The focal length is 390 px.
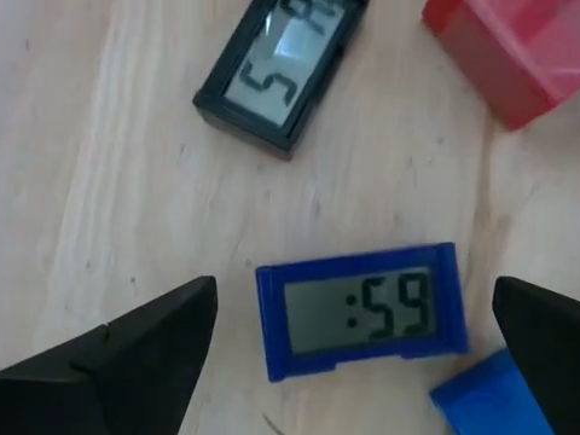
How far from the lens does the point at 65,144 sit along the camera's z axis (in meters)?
0.133

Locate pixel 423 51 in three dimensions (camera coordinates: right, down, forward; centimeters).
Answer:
(4.7, -5.8, 13.3)

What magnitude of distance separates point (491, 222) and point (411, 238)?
2.8 cm

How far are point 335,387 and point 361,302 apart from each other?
33 mm

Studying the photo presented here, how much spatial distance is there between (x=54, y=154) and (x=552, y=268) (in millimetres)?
169

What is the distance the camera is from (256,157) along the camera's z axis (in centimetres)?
13.1

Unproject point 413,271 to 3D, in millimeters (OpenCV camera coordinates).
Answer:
(36, 15, 110)

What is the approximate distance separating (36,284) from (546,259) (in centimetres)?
16.7

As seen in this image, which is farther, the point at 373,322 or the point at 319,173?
the point at 319,173

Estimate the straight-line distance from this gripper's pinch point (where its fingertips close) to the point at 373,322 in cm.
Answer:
1.1

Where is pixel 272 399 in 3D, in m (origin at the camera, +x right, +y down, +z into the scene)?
(-0.005, 0.057, 0.123)

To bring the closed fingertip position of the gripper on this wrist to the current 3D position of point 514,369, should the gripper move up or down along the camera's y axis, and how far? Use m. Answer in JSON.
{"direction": "down", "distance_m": 0.025}

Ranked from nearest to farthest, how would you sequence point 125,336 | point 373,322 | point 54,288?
point 125,336 < point 373,322 < point 54,288

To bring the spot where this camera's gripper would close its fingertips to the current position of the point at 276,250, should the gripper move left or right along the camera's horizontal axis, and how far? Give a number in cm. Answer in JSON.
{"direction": "left", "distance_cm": 2.3}

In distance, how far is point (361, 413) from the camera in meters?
0.122

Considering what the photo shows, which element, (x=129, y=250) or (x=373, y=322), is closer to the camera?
(x=373, y=322)

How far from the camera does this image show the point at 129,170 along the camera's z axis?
5.19 inches

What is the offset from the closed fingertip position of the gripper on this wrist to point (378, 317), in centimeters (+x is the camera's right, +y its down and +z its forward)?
(0.7, 0.8, 0.1)

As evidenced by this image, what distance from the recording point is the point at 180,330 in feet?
0.284

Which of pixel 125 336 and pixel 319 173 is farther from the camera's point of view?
pixel 319 173

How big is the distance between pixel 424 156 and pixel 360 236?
0.035 meters

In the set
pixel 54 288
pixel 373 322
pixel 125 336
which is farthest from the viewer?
pixel 54 288

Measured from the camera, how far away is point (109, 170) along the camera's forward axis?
132 millimetres

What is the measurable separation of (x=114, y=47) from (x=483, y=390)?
6.35 inches

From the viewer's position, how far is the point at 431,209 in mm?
127

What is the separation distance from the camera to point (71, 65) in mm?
136

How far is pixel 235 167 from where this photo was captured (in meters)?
0.131
